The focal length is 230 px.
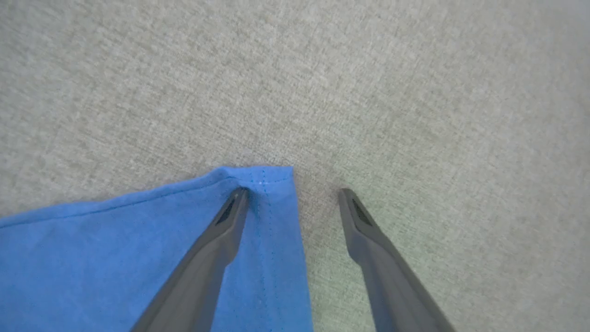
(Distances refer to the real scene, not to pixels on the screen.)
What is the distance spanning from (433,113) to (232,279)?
119mm

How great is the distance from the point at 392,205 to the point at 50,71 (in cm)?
14.9

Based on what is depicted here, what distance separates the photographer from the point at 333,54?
97 millimetres

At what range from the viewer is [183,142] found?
89 millimetres

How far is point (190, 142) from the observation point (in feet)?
0.293

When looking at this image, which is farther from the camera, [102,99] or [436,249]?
[436,249]

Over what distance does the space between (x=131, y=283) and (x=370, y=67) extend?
0.438 ft

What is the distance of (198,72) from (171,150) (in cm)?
3.2

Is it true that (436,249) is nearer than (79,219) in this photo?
No

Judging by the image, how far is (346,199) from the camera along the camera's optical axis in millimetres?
93

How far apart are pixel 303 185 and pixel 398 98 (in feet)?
0.193

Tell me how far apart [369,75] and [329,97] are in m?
0.022

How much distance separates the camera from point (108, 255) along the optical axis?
85 mm

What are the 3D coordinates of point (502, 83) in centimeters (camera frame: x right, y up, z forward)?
(11.1, 4.3, 11.5)

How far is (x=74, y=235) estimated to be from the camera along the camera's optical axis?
8.2 centimetres

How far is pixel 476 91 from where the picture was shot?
112mm

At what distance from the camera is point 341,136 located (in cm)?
10.0

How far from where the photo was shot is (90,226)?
0.083 meters

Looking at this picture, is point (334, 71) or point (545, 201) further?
point (545, 201)

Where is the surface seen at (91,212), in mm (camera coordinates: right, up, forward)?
(-75, -18, 83)

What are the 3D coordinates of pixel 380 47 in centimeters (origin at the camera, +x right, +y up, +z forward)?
(3.9, 5.3, 10.0)
